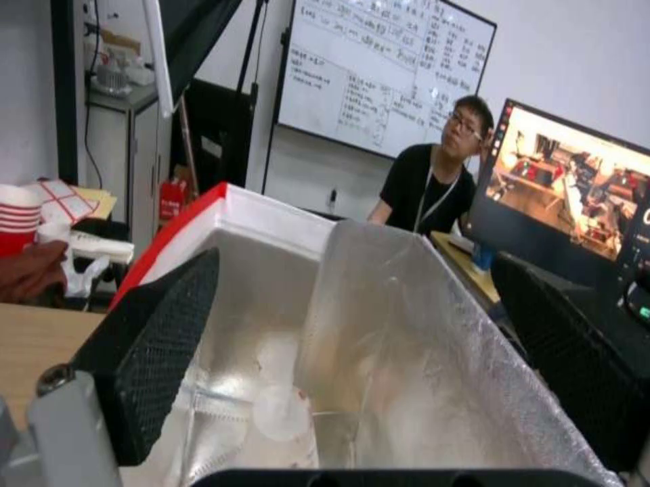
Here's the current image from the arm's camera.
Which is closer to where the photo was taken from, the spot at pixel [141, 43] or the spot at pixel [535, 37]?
The spot at pixel [141, 43].

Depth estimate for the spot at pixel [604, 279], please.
104.9 cm.

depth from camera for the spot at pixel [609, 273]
103.8 cm.

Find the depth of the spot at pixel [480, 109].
146.7 cm.

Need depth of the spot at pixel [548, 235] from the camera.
111.6 cm.

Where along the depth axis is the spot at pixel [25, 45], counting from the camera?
84.0 cm.

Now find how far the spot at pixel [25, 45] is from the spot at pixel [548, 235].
159.8 cm.

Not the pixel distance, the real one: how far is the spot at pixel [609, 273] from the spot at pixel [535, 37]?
215.2 cm.

